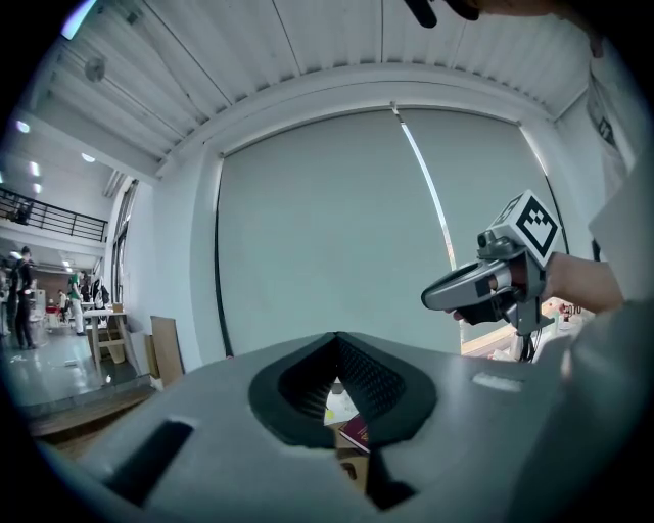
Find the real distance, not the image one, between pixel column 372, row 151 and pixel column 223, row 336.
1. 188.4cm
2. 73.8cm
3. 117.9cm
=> 1. 188.4cm
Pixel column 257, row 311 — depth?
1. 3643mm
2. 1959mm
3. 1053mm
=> 3. 1053mm
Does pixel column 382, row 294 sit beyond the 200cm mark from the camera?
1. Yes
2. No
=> 2. No
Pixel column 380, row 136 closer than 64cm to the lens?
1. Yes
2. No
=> 2. No
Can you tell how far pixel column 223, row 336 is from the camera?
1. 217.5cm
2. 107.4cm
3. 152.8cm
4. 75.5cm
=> 2. 107.4cm
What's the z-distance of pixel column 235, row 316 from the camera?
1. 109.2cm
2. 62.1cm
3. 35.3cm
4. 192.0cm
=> 1. 109.2cm
